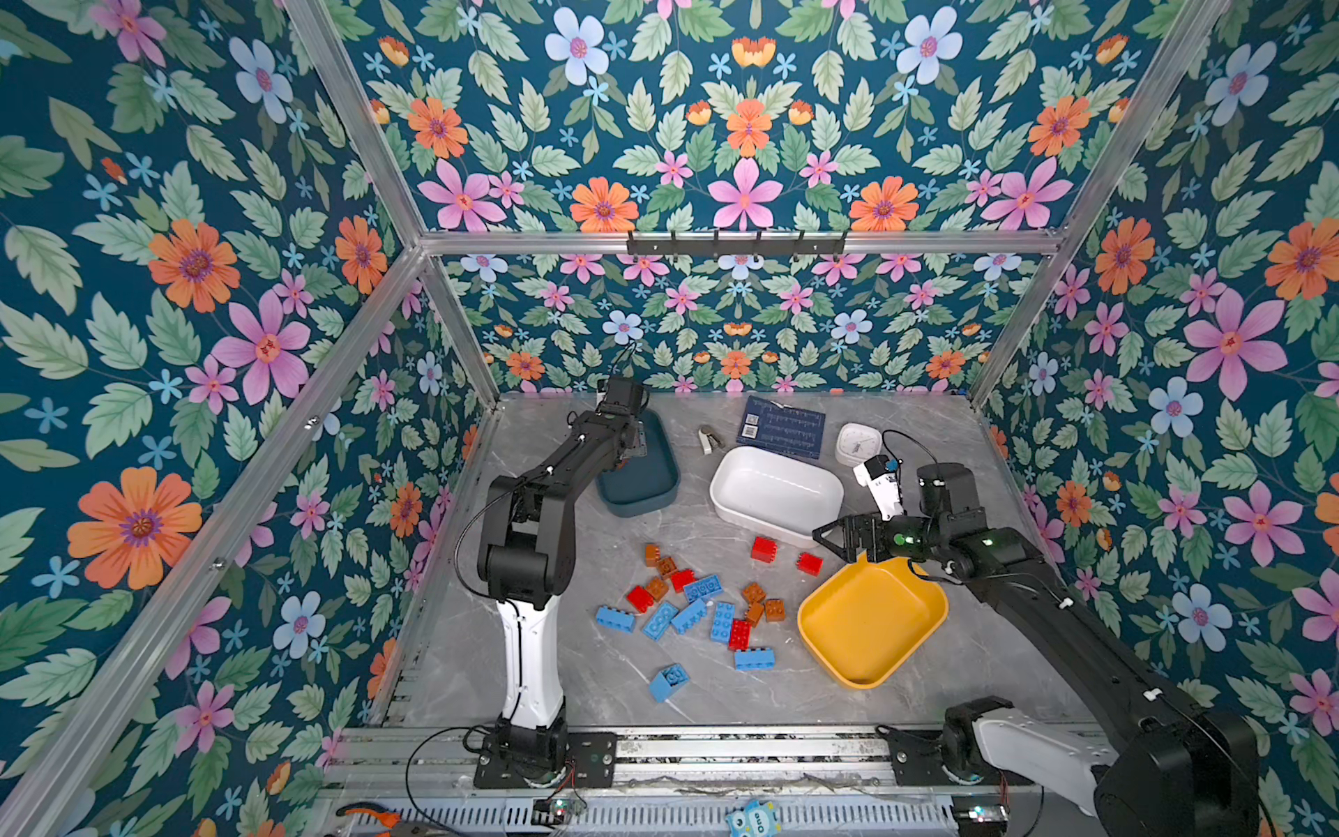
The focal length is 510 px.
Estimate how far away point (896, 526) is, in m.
0.696
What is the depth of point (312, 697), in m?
0.732
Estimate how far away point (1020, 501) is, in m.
1.095
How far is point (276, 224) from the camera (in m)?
0.665
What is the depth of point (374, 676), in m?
0.854
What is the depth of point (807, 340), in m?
1.147
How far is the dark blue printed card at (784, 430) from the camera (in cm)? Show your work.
True size: about 19.0 cm
Edges: (742, 421), (826, 439)
Apparent size = sqrt((826 - 742)^2 + (439 - 421)^2) = 86 px
Depth = focal length * true size / apparent size = 510 * 19.0 / 86 = 112.7 cm
